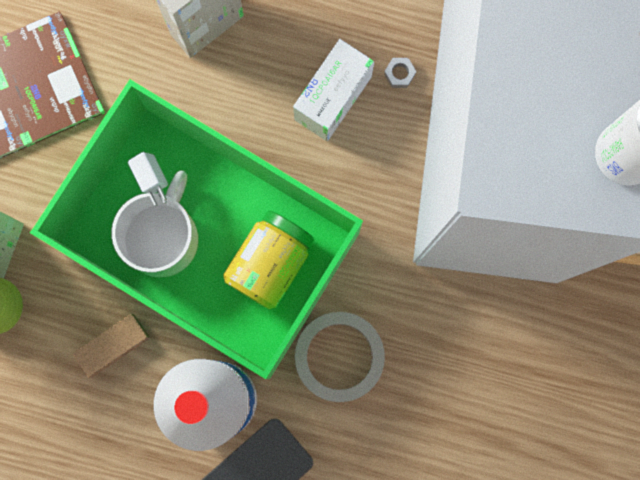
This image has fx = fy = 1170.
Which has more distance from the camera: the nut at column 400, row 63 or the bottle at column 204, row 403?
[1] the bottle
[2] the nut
[2]
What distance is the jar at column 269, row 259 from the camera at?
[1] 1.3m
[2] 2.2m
[1]
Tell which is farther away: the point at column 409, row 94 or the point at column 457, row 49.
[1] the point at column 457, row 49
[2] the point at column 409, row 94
[2]
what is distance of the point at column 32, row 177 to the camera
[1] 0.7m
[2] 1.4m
[2]
